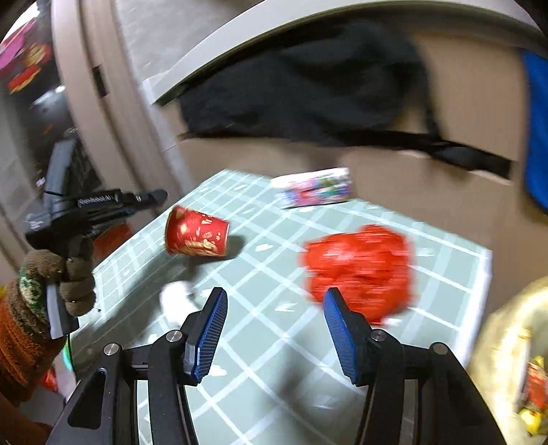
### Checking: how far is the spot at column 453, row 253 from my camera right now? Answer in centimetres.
Approximately 20.2 cm.

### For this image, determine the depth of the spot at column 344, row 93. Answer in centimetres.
Approximately 23.9 cm.

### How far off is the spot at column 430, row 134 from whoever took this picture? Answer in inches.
Approximately 7.2 in.

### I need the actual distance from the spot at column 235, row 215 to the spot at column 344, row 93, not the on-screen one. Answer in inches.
Approximately 10.7 in.

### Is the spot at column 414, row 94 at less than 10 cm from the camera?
No.

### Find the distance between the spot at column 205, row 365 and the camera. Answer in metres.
Approximately 0.069 m.

